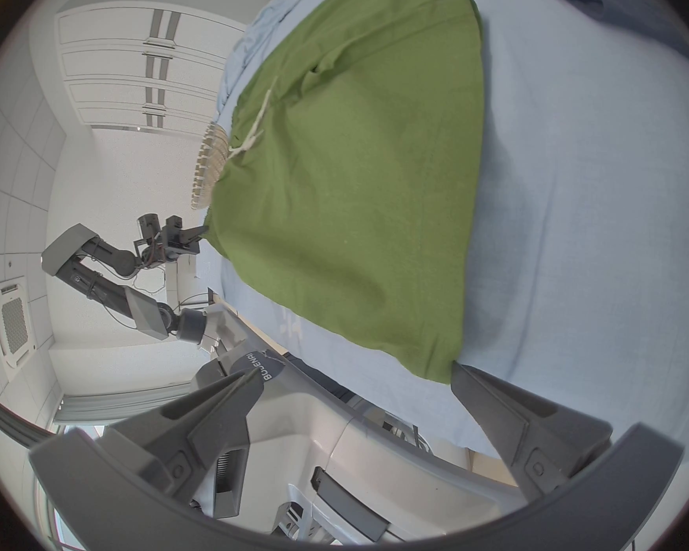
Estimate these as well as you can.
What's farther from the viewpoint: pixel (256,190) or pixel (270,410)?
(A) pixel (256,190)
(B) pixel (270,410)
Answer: (A) pixel (256,190)
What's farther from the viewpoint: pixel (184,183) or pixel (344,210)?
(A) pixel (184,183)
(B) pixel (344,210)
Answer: (A) pixel (184,183)
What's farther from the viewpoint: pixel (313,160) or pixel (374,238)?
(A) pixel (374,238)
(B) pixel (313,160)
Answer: (B) pixel (313,160)
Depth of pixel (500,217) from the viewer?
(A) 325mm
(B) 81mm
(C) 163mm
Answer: (B) 81mm
